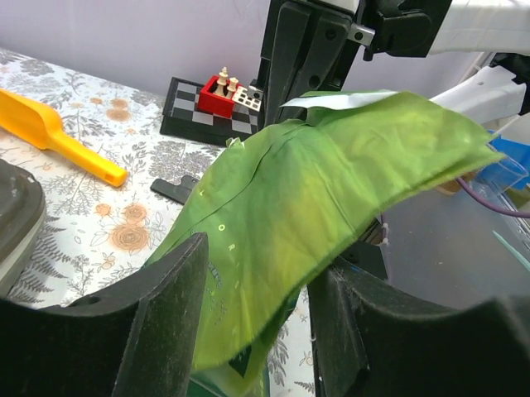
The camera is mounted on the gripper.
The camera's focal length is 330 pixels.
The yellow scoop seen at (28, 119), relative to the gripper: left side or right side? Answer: left
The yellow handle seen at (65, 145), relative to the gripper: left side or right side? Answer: left
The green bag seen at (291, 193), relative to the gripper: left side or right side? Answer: right
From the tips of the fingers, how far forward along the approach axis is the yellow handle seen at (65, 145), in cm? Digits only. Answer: 25.3
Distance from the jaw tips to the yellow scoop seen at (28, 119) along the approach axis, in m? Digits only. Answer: 0.281
